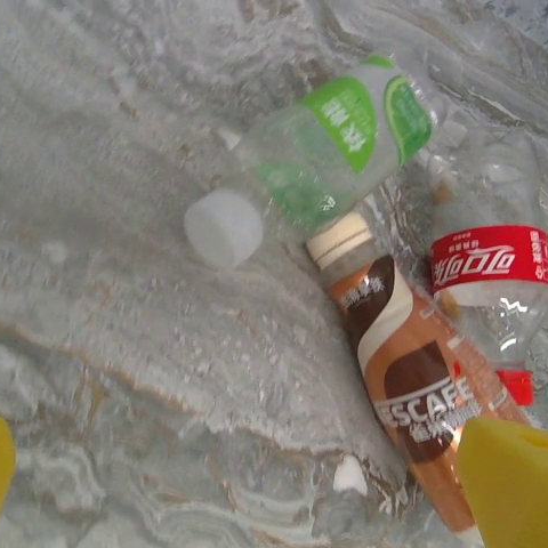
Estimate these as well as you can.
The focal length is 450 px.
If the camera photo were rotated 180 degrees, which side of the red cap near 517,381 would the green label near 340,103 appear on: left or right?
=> right
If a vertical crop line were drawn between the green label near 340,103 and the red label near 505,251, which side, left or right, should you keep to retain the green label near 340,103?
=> left
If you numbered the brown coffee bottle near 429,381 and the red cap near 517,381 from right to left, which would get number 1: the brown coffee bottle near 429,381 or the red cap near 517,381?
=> the red cap
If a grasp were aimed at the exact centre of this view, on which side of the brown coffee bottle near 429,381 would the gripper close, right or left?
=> left
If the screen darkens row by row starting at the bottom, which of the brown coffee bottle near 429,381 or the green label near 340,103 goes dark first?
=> the brown coffee bottle
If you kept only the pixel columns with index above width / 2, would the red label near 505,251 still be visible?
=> yes
